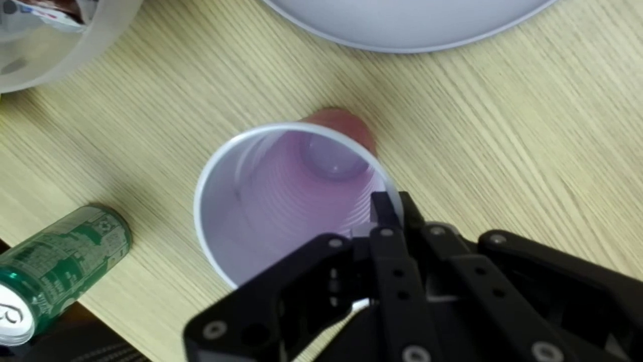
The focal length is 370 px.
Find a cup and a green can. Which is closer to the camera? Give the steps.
Cup: pixel (281, 201), depth ≈ 21.8 cm
Green can: pixel (70, 262), depth ≈ 25.7 cm
Depths: 21.8 < 25.7
Answer: cup
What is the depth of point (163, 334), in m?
0.365
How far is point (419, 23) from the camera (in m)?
0.224
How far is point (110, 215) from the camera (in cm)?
30.4
